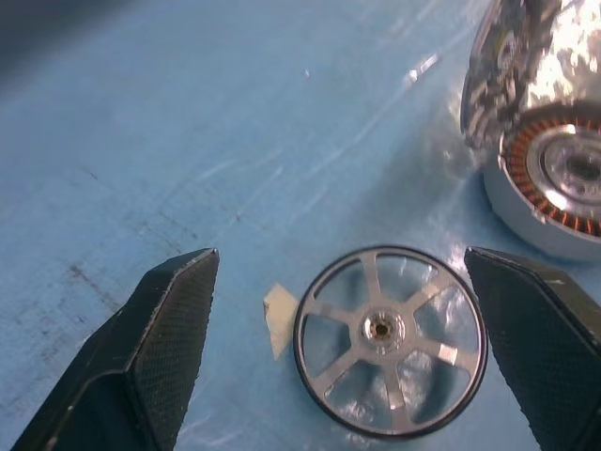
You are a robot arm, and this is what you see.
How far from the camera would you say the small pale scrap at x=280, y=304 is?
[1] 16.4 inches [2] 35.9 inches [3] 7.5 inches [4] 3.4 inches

[3]

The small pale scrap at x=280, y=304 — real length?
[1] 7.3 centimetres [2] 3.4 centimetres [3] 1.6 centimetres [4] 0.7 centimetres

[2]

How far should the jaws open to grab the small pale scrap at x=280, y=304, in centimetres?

1.3 centimetres

